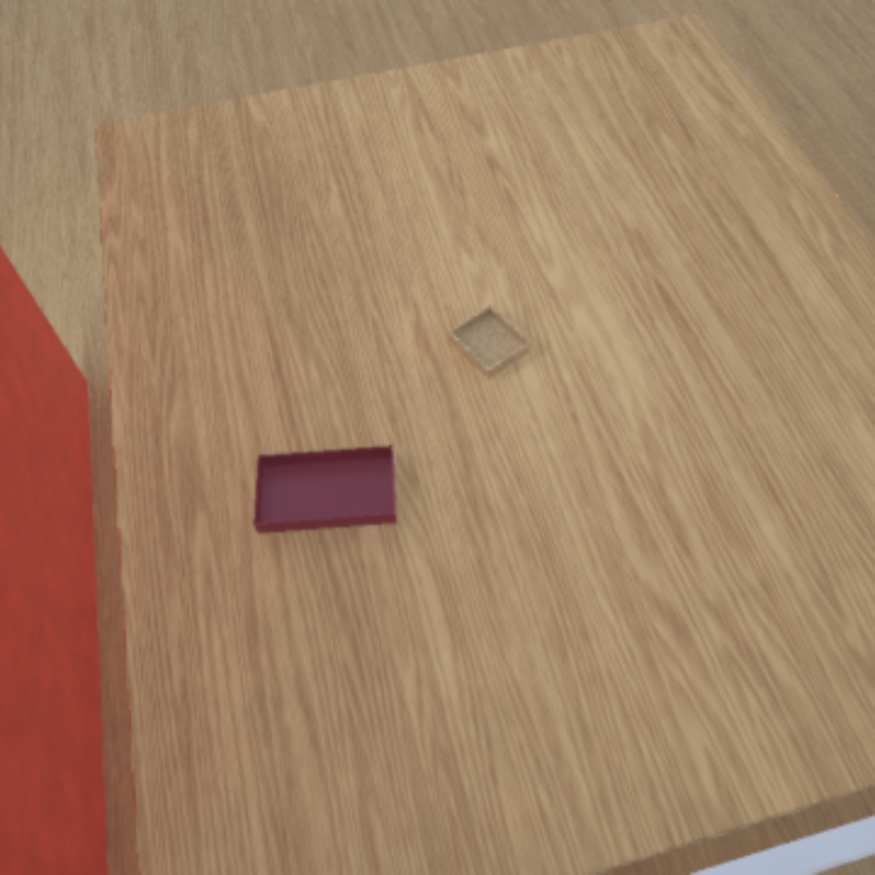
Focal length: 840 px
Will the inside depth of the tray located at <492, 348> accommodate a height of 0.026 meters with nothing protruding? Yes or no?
No.
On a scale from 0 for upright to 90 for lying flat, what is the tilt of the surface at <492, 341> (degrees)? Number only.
89
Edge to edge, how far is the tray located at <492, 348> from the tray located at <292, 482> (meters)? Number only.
0.169
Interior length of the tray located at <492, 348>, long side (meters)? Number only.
0.081
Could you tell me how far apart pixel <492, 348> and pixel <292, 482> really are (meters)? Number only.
0.325
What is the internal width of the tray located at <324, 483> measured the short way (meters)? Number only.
0.092
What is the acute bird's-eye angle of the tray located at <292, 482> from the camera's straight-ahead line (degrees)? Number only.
90
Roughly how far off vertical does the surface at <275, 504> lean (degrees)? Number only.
90
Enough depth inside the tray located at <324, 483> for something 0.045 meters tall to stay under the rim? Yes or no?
No.
